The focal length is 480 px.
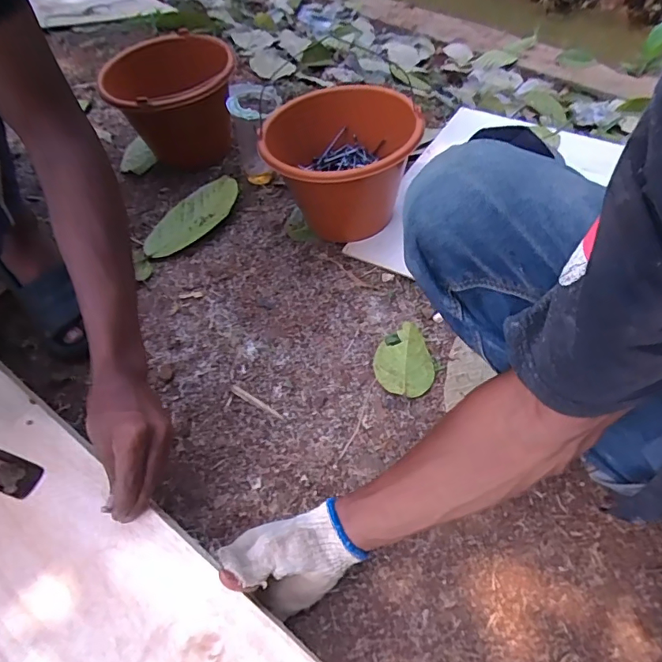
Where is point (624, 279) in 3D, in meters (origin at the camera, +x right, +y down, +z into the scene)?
(0.158, -0.028, 0.257)

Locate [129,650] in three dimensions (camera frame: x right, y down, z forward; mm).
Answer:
(-169, 268, 401)

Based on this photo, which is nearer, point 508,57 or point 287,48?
point 287,48

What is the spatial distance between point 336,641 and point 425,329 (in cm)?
41.7

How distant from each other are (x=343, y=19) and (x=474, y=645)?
2.510 meters

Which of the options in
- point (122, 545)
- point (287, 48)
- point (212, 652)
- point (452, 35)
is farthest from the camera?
point (452, 35)

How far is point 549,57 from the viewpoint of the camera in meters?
2.144

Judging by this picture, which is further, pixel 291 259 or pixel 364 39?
pixel 364 39

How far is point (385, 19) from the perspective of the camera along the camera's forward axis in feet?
7.663

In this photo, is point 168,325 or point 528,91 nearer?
point 168,325

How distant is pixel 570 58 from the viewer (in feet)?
6.916

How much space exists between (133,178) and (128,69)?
0.178 metres

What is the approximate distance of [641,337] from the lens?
260 millimetres

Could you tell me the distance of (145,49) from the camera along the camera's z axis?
2.617ft

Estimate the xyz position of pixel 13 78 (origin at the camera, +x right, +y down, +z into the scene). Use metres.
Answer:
(-0.262, -0.208, 0.395)

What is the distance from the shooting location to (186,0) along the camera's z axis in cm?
166.0

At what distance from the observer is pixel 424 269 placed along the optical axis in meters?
0.347

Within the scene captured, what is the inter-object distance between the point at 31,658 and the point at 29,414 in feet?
0.745

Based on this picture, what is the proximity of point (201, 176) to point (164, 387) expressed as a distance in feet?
1.502

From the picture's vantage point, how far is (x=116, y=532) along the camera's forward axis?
44.8 cm

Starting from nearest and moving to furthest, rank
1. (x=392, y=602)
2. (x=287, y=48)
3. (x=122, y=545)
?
(x=122, y=545)
(x=392, y=602)
(x=287, y=48)

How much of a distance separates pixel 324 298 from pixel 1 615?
0.523m

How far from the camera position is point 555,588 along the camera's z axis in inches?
19.62
